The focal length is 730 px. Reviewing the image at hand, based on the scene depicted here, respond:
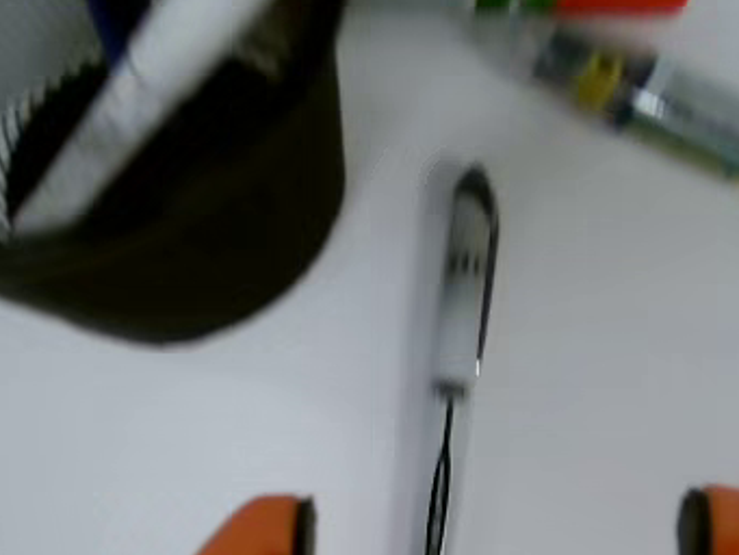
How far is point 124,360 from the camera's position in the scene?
0.182 meters

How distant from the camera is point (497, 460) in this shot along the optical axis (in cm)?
17.7

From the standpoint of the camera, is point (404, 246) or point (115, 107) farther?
point (404, 246)

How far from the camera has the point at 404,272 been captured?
18.7 cm

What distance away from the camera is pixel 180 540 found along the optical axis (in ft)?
0.563

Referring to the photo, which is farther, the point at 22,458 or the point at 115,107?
the point at 22,458

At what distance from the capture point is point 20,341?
0.185 metres

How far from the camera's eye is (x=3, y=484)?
176mm

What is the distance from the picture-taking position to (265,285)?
165 mm

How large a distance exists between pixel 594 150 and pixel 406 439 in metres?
0.091

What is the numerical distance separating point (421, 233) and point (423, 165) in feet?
0.060

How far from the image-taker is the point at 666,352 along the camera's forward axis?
0.183 metres

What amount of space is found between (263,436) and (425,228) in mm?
66

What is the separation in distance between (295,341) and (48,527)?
2.84 inches

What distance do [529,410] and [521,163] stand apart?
0.065 meters

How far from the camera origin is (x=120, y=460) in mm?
177

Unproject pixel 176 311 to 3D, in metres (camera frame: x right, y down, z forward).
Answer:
(-0.038, 0.007, 0.147)

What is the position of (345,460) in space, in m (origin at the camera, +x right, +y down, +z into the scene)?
(-0.006, 0.044, 0.176)

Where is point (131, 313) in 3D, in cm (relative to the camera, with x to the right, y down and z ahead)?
(-4.5, 0.7, 14.0)

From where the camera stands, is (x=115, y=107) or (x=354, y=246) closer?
(x=115, y=107)

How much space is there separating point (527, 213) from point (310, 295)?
6.0cm
